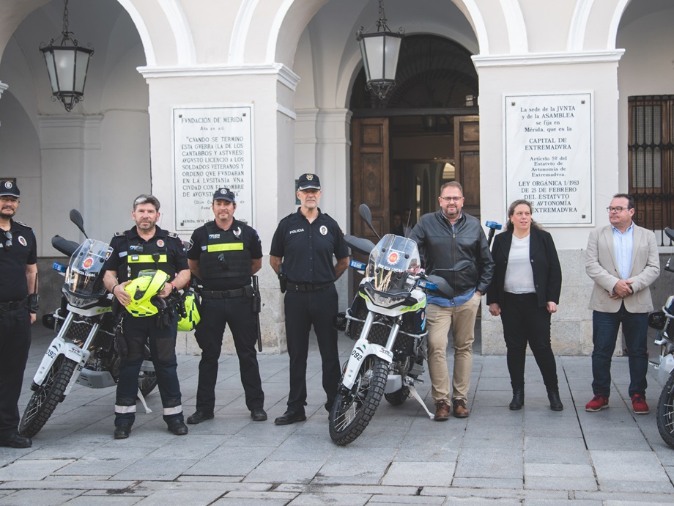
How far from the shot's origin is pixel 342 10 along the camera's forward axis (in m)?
12.0

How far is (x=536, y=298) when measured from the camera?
6.48 metres

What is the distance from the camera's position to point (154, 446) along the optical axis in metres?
5.81

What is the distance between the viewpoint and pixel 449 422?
20.5ft

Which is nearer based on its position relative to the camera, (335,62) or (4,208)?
(4,208)

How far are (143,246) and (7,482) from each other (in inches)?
71.9

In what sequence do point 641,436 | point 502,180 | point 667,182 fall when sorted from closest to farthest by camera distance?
point 641,436, point 502,180, point 667,182

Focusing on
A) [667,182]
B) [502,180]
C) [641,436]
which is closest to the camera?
[641,436]

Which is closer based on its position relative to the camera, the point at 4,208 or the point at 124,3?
the point at 4,208

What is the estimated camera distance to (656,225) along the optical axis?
11.4 m

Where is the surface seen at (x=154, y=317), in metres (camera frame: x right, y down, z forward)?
(-1.28, 0.45, 6.11)

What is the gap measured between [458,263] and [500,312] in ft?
2.26

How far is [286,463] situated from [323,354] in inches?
48.8

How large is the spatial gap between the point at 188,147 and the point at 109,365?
363 cm

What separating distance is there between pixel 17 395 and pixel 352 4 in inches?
304

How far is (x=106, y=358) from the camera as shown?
21.6ft

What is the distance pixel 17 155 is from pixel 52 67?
2993mm

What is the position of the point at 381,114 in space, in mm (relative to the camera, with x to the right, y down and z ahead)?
(642, -1998, 12477)

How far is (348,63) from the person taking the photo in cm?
1212

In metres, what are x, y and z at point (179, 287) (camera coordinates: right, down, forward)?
(-1.12, 0.24, 6.19)

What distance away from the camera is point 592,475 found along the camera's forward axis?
4.84m

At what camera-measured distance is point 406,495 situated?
4556mm

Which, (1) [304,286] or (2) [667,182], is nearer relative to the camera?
(1) [304,286]
